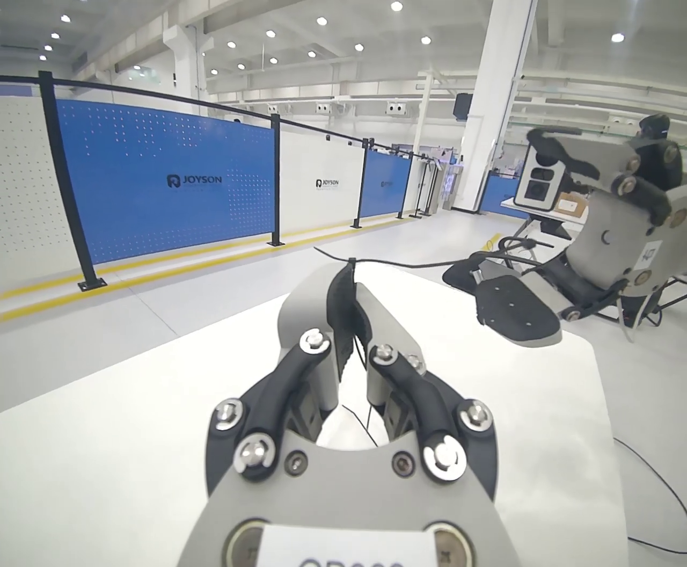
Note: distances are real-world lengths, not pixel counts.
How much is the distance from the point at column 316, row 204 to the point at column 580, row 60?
Just about 497.5 centimeters.
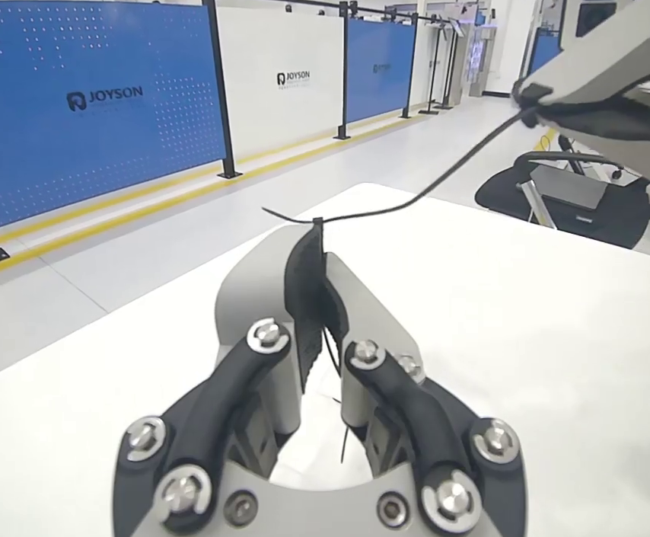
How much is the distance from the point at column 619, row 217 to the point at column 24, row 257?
Just about 223.6 centimeters.
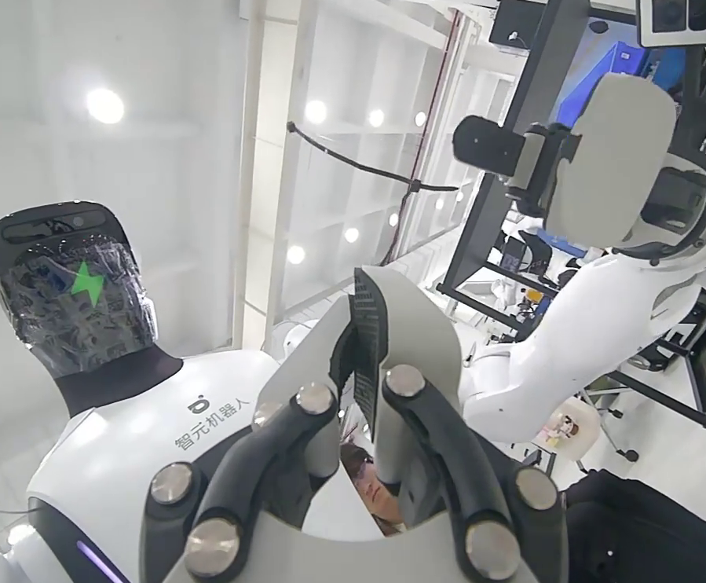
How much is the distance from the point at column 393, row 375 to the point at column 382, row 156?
Just about 461.0 centimeters.
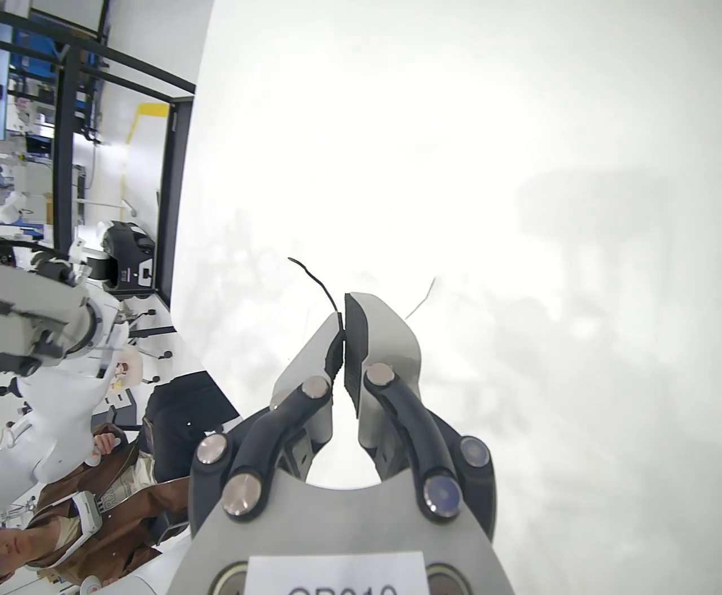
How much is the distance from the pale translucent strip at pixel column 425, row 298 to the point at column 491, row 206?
Just about 8.3 centimeters.
